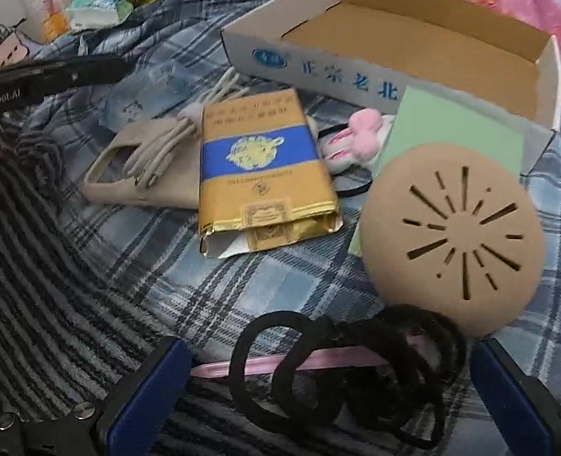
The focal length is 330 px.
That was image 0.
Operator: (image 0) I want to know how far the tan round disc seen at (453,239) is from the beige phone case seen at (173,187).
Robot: 137 millimetres
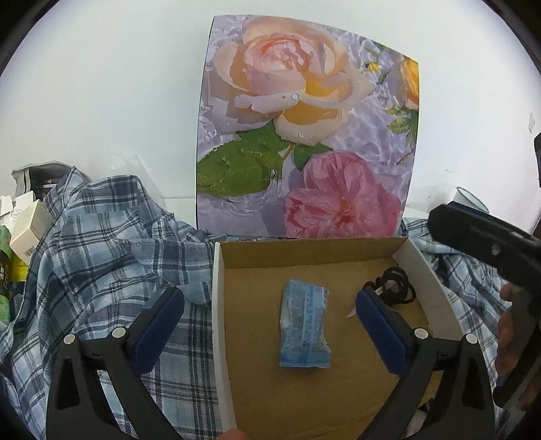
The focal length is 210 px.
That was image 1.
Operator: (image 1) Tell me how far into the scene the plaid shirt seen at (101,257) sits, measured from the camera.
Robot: 161 millimetres
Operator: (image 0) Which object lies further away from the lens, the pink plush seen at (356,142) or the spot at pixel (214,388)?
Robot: the pink plush seen at (356,142)
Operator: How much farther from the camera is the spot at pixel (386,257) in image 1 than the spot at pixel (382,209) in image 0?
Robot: 132 millimetres
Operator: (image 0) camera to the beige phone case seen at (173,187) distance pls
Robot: 170 millimetres
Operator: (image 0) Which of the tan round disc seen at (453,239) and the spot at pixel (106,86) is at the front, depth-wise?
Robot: the tan round disc seen at (453,239)
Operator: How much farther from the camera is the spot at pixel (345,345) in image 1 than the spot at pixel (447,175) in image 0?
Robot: 44 millimetres
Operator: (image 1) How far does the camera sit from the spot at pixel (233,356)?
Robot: 146 millimetres
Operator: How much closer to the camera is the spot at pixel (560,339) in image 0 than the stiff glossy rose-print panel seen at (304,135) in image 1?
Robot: 122 millimetres
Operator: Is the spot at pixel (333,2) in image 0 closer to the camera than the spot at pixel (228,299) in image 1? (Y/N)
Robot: N
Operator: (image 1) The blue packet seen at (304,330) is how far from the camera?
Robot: 142 millimetres
